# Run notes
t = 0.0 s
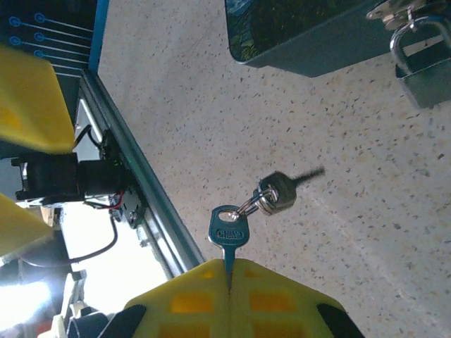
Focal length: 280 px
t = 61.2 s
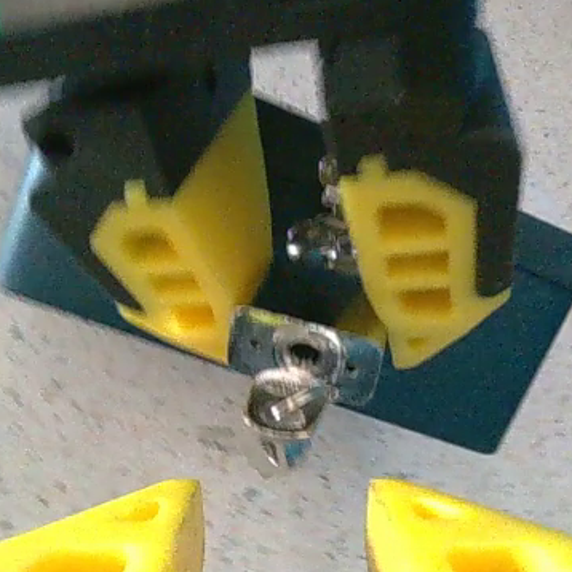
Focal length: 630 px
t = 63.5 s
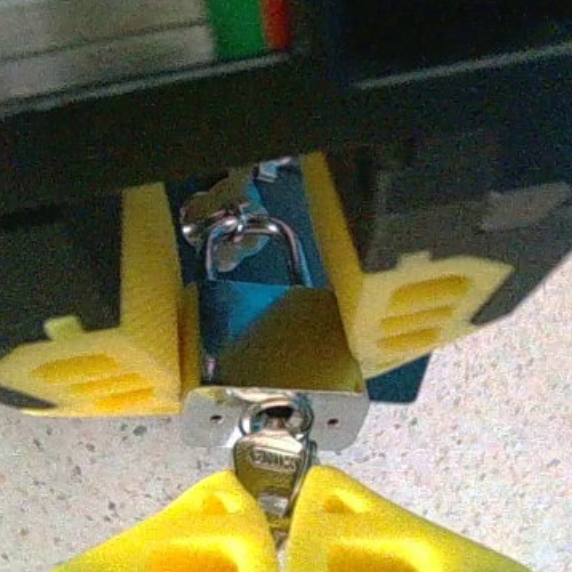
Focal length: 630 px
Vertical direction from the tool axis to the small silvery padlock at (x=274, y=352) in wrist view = up
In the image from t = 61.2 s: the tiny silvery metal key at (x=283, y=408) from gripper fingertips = 1.0 inches
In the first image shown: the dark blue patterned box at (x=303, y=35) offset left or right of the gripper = 1.4 inches right
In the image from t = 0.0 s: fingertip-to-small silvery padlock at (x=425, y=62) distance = 5.3 inches
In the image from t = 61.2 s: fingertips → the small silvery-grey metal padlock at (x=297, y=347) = 1.5 inches
